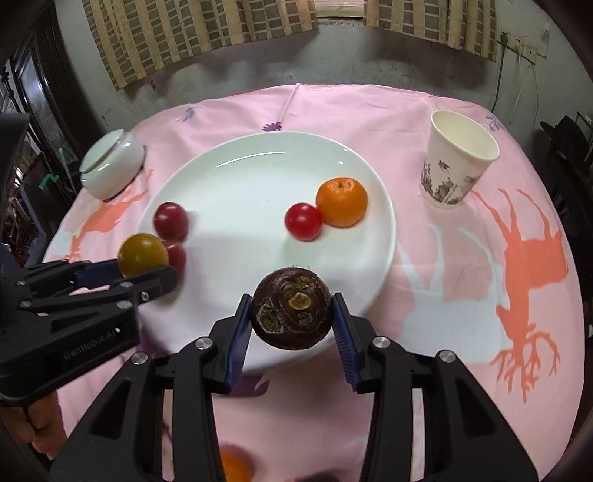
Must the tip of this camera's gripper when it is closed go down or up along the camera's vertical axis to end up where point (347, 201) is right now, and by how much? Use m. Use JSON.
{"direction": "up", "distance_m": 0.070}

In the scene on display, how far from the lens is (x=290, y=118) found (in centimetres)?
30.5

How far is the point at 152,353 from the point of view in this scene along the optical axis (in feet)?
0.543

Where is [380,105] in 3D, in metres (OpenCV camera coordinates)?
(0.137, -0.216, 0.296)

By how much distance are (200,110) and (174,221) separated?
1.032 ft

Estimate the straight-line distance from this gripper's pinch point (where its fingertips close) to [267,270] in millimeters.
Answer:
68

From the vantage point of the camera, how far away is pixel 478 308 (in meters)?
0.140

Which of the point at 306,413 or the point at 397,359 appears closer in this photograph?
the point at 397,359

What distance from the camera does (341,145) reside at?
22.1cm

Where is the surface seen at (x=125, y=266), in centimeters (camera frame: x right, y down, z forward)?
(-11.7, 1.7, 12.6)

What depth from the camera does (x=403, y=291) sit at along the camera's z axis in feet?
0.547

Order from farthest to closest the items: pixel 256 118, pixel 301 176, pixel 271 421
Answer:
pixel 256 118 → pixel 301 176 → pixel 271 421

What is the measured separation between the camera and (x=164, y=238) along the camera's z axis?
209 millimetres

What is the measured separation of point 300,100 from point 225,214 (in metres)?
0.246

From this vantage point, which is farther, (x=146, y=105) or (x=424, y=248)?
(x=146, y=105)

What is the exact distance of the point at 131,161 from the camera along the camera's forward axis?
299mm

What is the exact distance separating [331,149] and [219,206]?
0.136 m

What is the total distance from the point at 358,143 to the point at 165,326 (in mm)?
288

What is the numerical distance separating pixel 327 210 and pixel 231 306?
0.371 feet

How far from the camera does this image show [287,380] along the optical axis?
0.485 feet

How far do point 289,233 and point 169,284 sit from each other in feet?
0.373

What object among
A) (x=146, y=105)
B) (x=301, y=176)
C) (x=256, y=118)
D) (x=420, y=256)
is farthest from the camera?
(x=146, y=105)

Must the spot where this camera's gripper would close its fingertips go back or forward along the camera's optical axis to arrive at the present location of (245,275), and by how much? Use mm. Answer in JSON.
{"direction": "forward", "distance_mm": 64}

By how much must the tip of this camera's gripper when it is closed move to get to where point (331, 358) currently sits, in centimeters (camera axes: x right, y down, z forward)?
(2.7, 4.9, 2.3)

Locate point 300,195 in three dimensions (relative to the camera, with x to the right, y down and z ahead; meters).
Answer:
(0.007, -0.048, 0.229)

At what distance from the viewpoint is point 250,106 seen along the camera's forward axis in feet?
1.129

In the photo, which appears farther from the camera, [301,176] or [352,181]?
[301,176]
